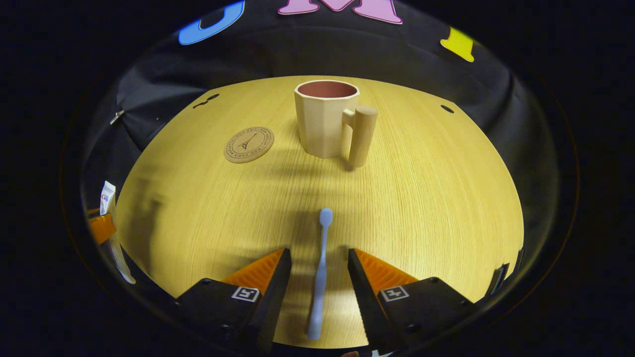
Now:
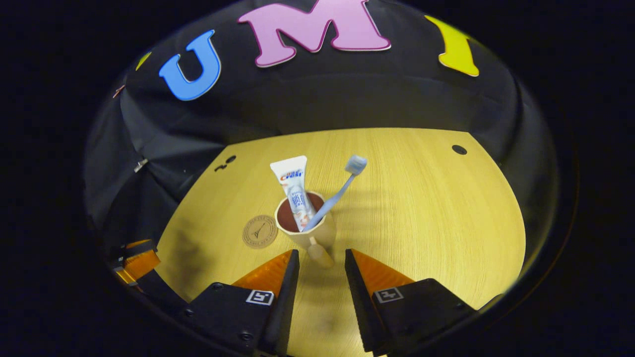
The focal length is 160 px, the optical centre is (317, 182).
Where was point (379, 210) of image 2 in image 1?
[388, 131]
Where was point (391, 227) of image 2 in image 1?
[403, 146]
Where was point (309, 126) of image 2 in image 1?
[305, 70]
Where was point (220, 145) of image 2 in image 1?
[200, 89]
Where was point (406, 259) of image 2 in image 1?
[427, 176]
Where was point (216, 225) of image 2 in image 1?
[187, 152]
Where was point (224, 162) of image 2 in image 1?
[205, 100]
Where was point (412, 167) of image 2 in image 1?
[408, 110]
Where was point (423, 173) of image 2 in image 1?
[419, 116]
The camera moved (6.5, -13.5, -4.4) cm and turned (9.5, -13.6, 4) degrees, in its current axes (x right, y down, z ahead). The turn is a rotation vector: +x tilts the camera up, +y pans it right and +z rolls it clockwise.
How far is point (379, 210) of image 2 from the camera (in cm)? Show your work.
Match in image 1: (388, 131)
Lens distortion: too large to triangulate
Estimated depth ≈ 28.2 cm
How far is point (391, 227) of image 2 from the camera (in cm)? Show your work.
Match in image 1: (403, 146)
Lens distortion: too large to triangulate
Estimated depth ≈ 25.1 cm
